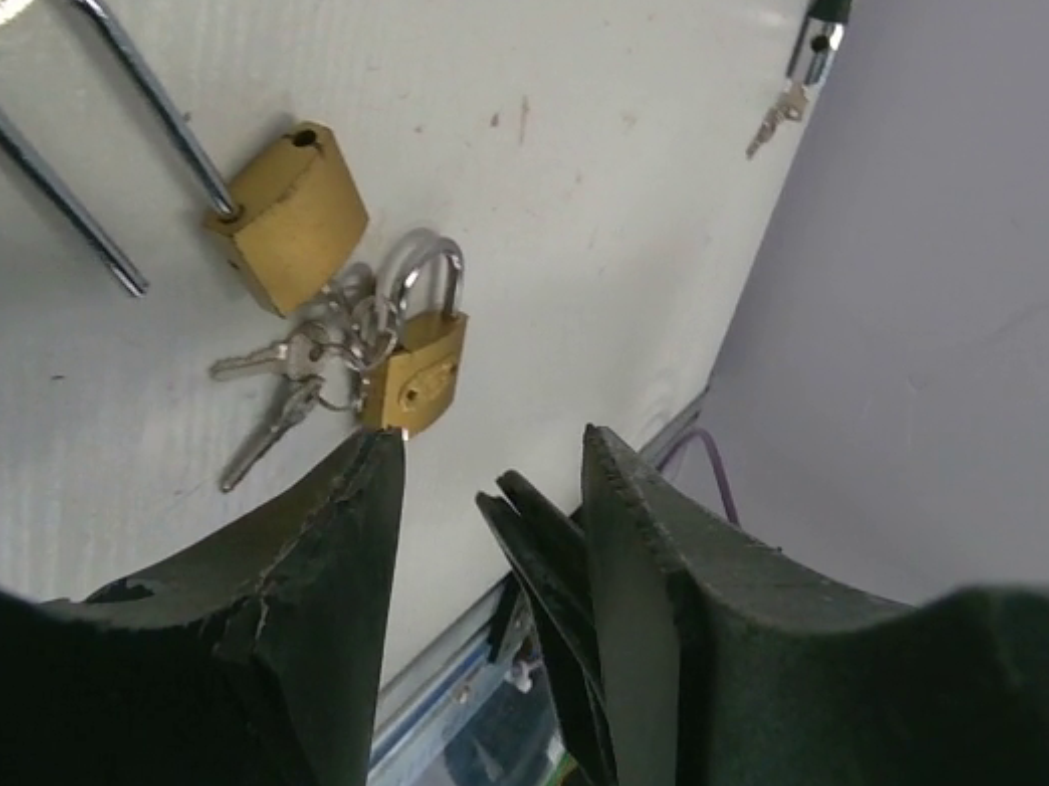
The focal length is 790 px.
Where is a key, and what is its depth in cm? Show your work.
Pixel: (294, 407)
Opposite edges: (222, 488), (320, 377)
Apparent size = sqrt((320 - 222)^2 + (488 - 377)^2) = 148 px
Real size: about 3.5 cm
Depth = focal length * real size / apparent size = 790 * 3.5 / 148 = 18.7 cm
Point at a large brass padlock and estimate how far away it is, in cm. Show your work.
Pixel: (298, 226)
Opposite edges: (255, 161), (336, 271)
Apparent size = sqrt((336 - 255)^2 + (271 - 161)^2) = 137 px
Real size: about 2.7 cm
Depth = focal length * real size / apparent size = 790 * 2.7 / 137 = 15.6 cm
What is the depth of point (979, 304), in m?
0.635
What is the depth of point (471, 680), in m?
0.438
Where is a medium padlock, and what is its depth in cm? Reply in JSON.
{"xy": [414, 386], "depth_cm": 21.7}
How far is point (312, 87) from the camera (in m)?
0.154
